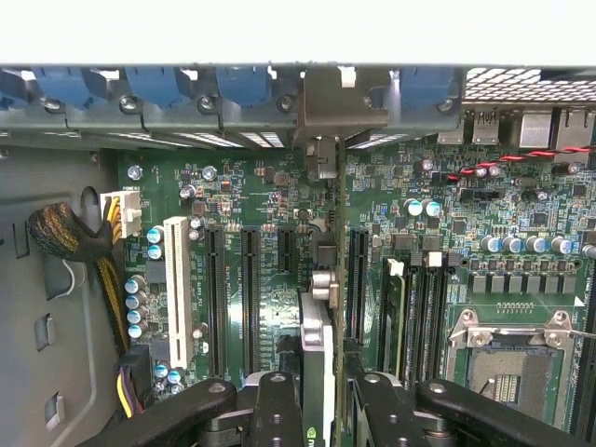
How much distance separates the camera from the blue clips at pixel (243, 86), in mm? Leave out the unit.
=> 82
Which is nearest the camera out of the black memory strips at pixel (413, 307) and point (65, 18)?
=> point (65, 18)
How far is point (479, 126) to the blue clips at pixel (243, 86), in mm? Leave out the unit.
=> 149
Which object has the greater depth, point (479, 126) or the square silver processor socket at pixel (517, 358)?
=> square silver processor socket at pixel (517, 358)
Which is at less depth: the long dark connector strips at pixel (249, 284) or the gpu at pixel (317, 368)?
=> gpu
